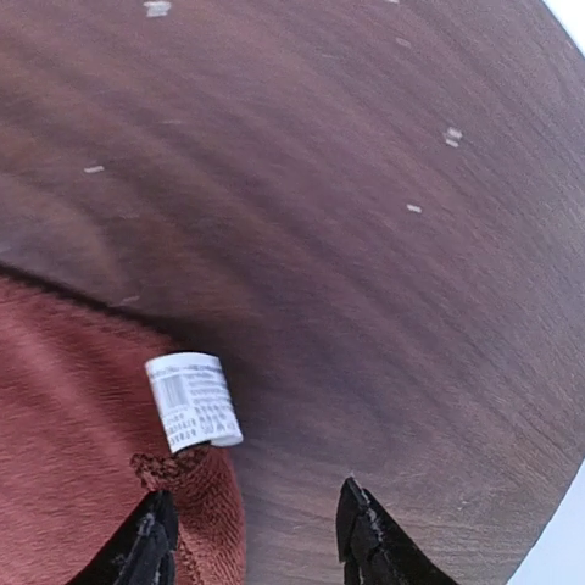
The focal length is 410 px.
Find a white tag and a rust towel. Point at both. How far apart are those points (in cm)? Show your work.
White tag: pixel (190, 390), depth ≈ 10.5 cm
Rust towel: pixel (11, 439), depth ≈ 10.4 cm
Offset across the image ≈ 5.9 cm
Depth offset = 10.5 - 10.4 = 0.1 cm
Distance = √(offset across the image² + depth offset²) = √(5.9² + 0.1²) = 5.9 cm
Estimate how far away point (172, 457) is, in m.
0.114
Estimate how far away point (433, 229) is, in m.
0.136
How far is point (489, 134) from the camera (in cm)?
14.0
